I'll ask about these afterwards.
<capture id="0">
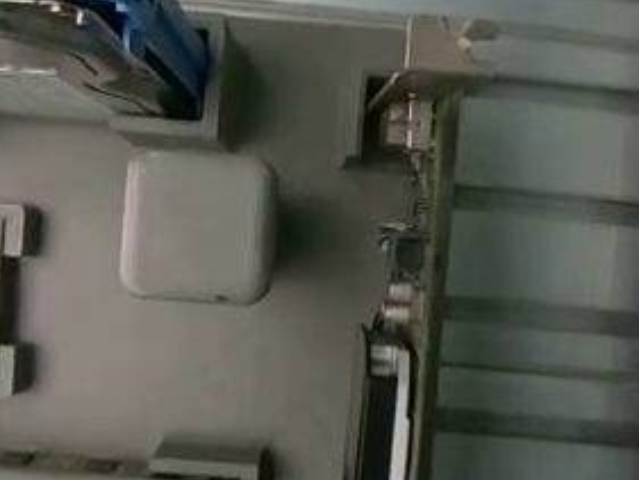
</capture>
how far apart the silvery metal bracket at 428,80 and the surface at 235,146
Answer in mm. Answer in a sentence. The distance separating the silvery metal bracket at 428,80 and the surface at 235,146 is roughly 120 millimeters.
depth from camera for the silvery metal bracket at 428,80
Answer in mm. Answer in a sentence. The silvery metal bracket at 428,80 lies at roughly 205 millimeters from the camera.
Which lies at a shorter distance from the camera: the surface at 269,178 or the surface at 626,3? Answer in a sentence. Of the surface at 269,178 and the surface at 626,3, the one in front from the camera's view is the surface at 269,178.
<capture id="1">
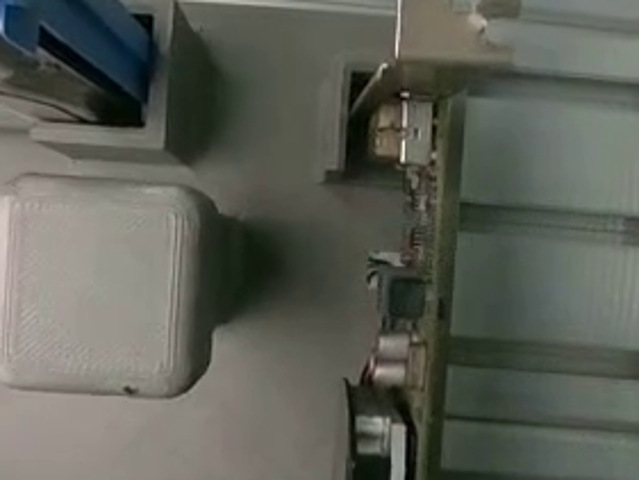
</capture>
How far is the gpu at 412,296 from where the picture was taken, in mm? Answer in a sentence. The image puts the gpu at 412,296 at a depth of 185 millimeters.
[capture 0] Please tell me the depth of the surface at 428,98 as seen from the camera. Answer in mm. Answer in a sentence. From the look of it, the surface at 428,98 is 233 millimeters from the camera.
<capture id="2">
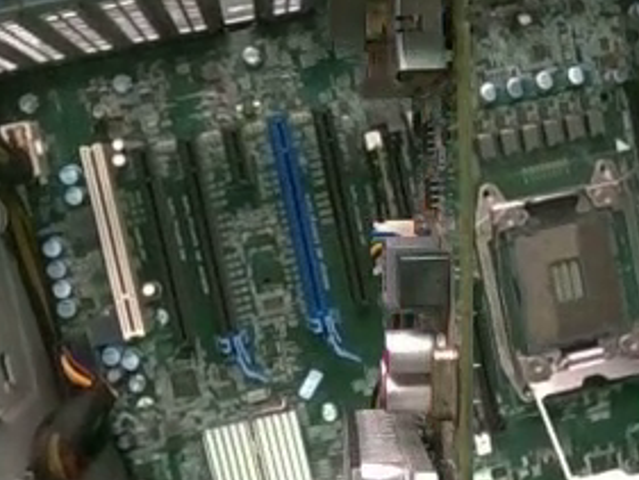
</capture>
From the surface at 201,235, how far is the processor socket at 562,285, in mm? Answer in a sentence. A straight line from the surface at 201,235 to the processor socket at 562,285 would be 168 millimeters long.
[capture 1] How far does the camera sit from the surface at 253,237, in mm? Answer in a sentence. Along the camera's viewing axis, the surface at 253,237 is 261 millimeters out.
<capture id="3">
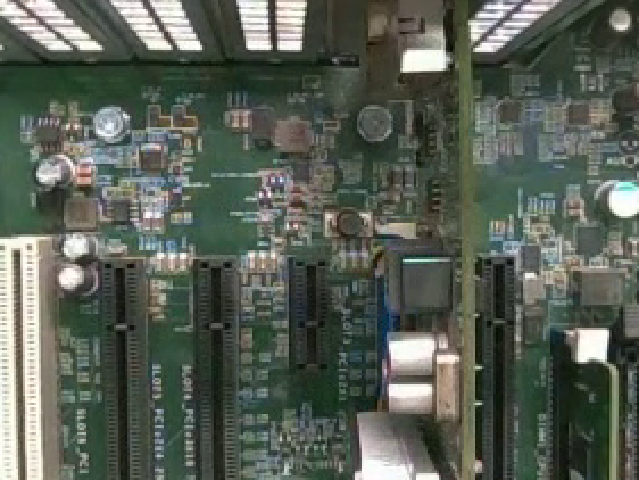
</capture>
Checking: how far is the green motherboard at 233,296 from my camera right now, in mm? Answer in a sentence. Relative to the camera, the green motherboard at 233,296 sits at a depth of 200 millimeters.
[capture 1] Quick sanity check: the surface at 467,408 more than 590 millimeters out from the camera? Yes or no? no
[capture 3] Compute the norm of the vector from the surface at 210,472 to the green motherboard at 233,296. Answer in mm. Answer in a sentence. Between the surface at 210,472 and the green motherboard at 233,296, the distance is 40 millimeters.
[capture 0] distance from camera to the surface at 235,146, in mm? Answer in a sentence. The surface at 235,146 is at a depth of 312 millimeters.
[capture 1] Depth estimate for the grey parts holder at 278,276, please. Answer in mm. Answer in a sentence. The grey parts holder at 278,276 appears at a camera distance of 261 millimeters.
